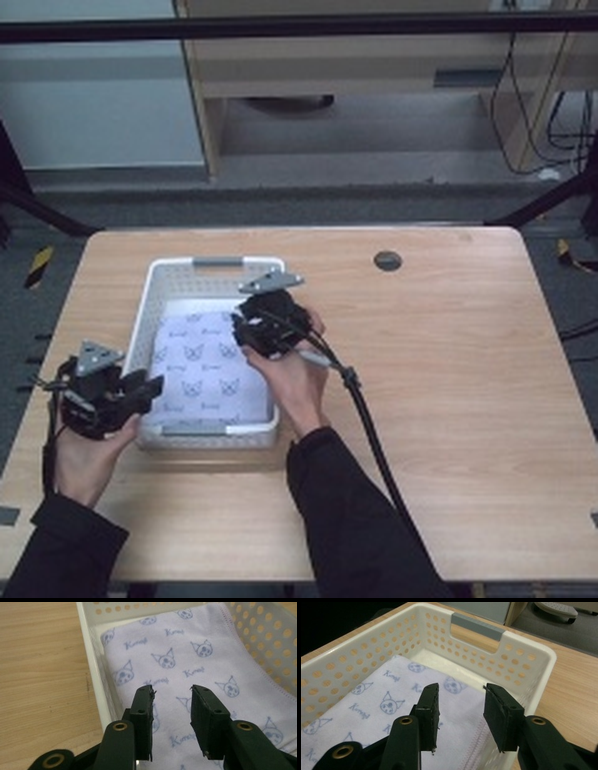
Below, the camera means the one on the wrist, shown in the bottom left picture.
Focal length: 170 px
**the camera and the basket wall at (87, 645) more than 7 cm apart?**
Yes

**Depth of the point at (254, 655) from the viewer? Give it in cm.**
22.7 cm

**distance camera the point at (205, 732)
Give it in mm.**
80 mm

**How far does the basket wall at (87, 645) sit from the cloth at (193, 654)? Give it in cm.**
12.2 cm

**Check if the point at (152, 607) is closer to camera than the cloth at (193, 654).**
No

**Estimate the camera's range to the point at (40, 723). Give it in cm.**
18.6 cm

